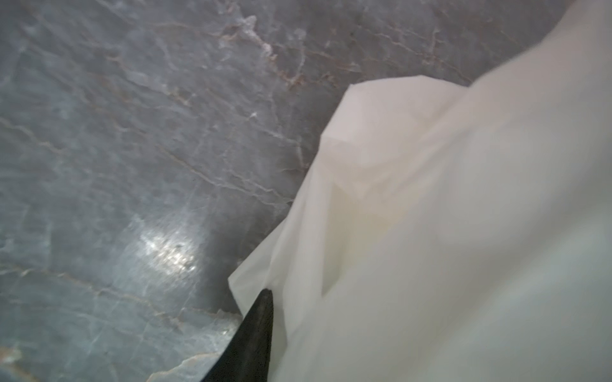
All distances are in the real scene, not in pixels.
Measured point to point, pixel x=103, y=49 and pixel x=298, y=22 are 0.087 m apart.
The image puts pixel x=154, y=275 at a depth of 0.098 m.
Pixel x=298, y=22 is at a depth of 0.110 m.
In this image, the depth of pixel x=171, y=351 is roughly 0.101 m.
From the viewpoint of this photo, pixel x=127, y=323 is 0.096 m away.
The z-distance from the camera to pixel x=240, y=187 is 0.106 m.
